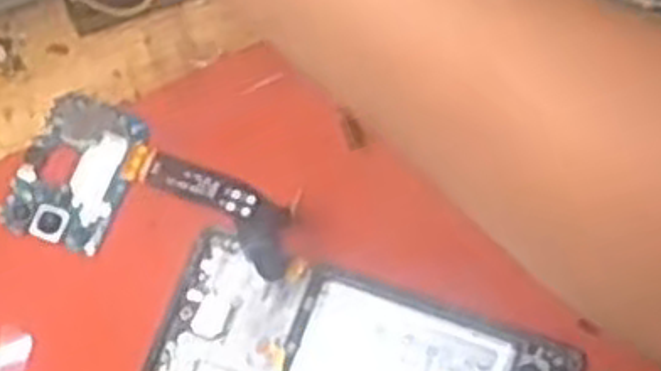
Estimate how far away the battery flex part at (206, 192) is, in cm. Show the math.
Edge pixels: (132, 158), (287, 273)
Real size ≈ 8.0 cm
Apparent size = √((287 - 132)² + (273 - 158)²) = 193 px
Focal length ≈ 1130 px
Depth = focal length × real size / apparent size = 1130 × 8.0 / 193 = 46.8 cm
